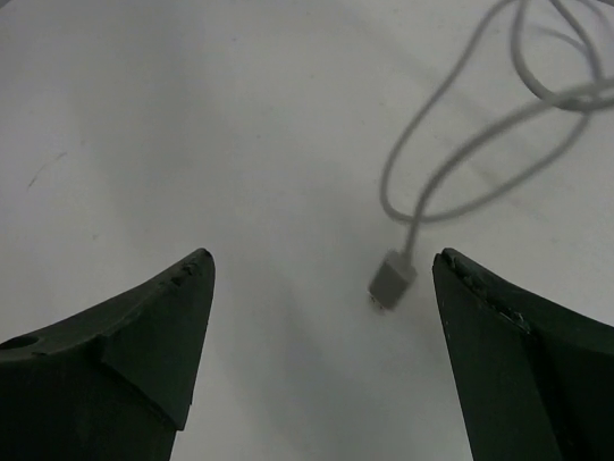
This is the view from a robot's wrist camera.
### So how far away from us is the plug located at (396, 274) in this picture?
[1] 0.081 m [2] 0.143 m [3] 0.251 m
3

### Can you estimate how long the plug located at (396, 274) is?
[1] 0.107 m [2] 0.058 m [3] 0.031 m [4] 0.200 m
3

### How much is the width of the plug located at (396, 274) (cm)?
1.9 cm

